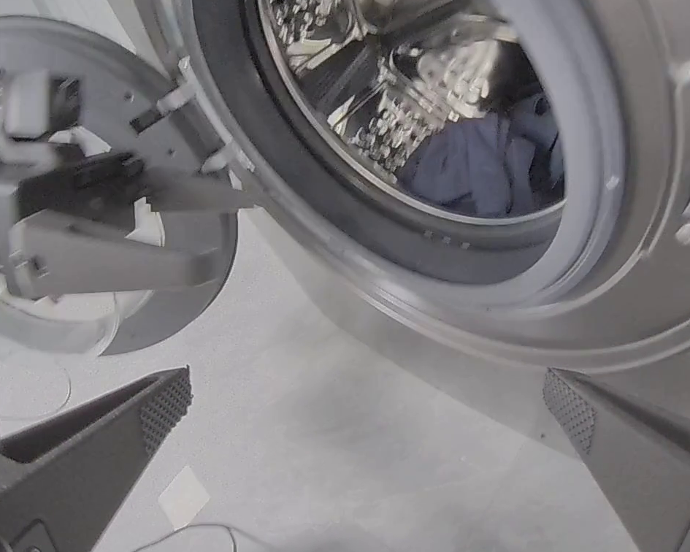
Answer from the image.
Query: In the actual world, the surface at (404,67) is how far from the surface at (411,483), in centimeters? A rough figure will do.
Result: 62
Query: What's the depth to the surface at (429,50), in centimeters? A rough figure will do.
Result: 47
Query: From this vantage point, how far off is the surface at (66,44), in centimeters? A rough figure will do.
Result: 25
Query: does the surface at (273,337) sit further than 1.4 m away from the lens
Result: No
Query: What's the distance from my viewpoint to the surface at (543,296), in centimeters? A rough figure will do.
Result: 21
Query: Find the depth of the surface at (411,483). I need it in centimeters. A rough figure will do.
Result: 52
